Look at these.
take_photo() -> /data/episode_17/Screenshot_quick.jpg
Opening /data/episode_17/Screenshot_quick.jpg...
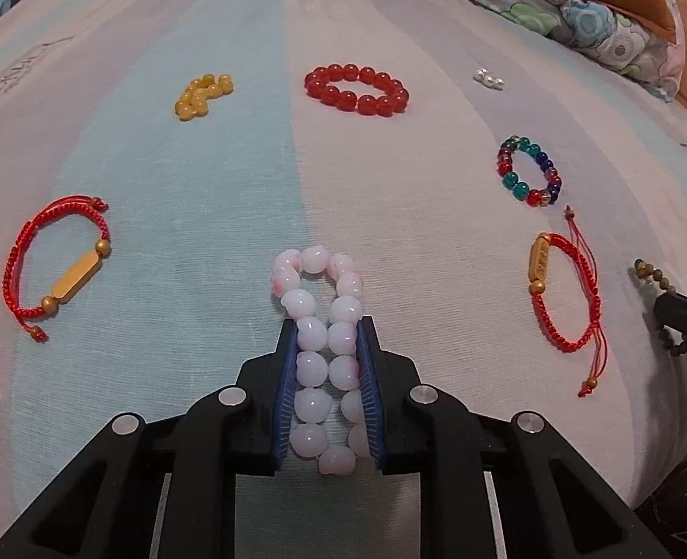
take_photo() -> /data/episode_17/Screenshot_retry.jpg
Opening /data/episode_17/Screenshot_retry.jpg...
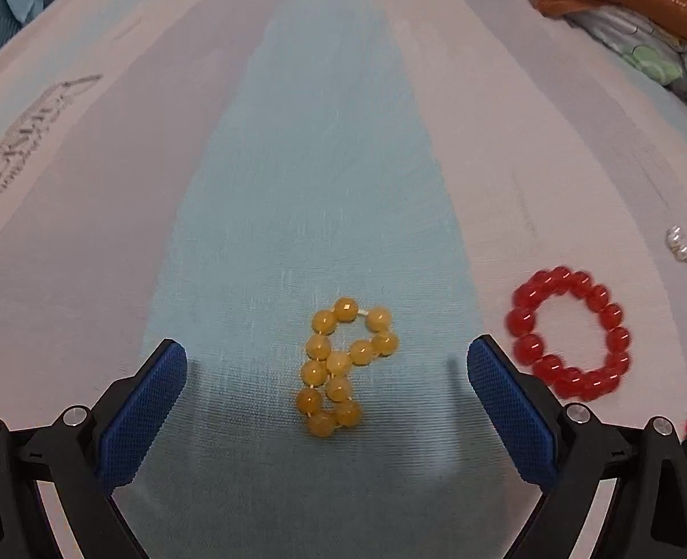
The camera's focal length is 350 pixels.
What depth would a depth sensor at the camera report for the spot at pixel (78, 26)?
365 mm
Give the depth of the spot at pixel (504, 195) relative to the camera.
188 mm
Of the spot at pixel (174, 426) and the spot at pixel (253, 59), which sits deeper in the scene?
The spot at pixel (253, 59)
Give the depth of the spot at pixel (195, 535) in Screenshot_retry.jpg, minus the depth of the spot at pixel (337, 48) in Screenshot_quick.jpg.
-189 mm
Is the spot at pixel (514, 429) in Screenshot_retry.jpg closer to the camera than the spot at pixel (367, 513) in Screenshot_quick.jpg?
Yes
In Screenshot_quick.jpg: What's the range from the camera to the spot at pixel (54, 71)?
232 mm
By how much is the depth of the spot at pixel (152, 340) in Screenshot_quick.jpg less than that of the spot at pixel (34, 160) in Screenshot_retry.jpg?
72 mm
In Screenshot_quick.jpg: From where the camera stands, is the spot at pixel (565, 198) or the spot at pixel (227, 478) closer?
The spot at pixel (227, 478)
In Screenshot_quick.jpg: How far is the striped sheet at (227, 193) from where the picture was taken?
164 mm
